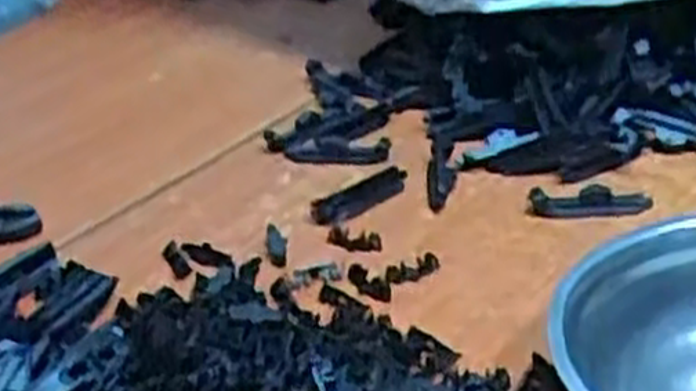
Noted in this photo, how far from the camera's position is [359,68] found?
3.011 feet

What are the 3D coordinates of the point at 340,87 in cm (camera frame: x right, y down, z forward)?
(-0.6, -8.8, 90.2)

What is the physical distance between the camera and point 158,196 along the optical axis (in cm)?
78.6

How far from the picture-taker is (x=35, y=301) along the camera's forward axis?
665 millimetres

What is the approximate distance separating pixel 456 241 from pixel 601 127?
148 mm

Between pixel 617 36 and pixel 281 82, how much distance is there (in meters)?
0.291

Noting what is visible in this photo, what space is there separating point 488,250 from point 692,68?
23.7cm

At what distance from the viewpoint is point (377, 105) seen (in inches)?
34.18

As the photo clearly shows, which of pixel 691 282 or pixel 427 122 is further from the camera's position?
pixel 427 122

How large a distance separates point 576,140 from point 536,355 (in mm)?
223

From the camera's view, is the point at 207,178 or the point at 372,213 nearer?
the point at 372,213

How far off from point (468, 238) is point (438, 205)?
0.165 ft

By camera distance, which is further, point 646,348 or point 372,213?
point 372,213

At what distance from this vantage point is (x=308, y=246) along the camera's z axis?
0.699 m

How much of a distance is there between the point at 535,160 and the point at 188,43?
0.387 meters

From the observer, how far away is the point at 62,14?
3.728 feet

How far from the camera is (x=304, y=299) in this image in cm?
65.5

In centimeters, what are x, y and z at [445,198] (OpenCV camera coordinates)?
(6.5, 0.2, 74.6)

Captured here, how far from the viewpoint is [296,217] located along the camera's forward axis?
734 mm

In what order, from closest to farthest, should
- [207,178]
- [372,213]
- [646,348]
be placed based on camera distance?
1. [646,348]
2. [372,213]
3. [207,178]

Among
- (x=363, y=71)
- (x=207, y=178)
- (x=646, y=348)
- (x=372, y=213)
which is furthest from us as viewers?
(x=363, y=71)

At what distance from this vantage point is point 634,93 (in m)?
0.787

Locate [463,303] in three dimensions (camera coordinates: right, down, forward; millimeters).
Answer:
(65, 61, 631)
